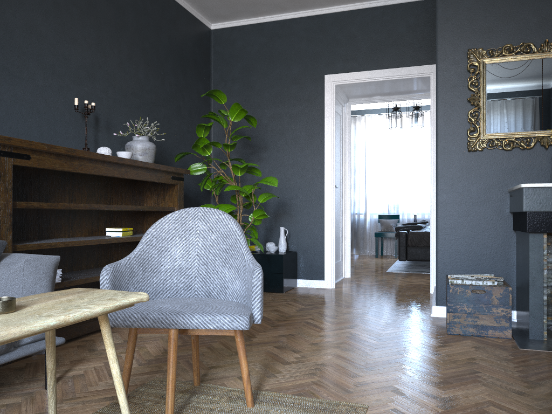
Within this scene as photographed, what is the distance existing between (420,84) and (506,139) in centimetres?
201

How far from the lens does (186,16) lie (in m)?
5.04

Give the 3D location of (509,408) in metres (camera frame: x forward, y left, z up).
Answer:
(1.92, -0.94, -0.78)

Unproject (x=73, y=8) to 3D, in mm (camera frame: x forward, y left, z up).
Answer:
(3486, 1480, 1501)

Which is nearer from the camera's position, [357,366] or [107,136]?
[357,366]

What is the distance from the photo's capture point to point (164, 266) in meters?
2.11

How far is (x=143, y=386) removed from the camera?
2141 millimetres

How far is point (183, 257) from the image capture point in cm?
214

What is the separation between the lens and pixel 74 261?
3.44 meters

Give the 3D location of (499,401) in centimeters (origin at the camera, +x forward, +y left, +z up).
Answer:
(199, -93, -78)

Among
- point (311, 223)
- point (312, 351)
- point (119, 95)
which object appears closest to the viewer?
point (312, 351)

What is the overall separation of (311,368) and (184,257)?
0.87 meters

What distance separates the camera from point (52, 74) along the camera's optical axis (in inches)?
130

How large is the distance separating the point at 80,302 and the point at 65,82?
2.68 m

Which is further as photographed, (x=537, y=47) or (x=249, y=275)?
(x=537, y=47)

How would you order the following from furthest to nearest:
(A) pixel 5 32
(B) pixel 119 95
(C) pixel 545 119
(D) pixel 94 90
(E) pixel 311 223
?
1. (E) pixel 311 223
2. (B) pixel 119 95
3. (D) pixel 94 90
4. (C) pixel 545 119
5. (A) pixel 5 32

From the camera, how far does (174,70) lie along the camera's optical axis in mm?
4812

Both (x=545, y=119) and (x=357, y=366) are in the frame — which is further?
(x=545, y=119)

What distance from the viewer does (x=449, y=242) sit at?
366cm

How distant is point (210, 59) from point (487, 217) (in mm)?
3579

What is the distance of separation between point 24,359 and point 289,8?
4.22 meters

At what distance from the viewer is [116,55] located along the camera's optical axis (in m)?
3.95

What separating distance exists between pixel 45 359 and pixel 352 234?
792 centimetres
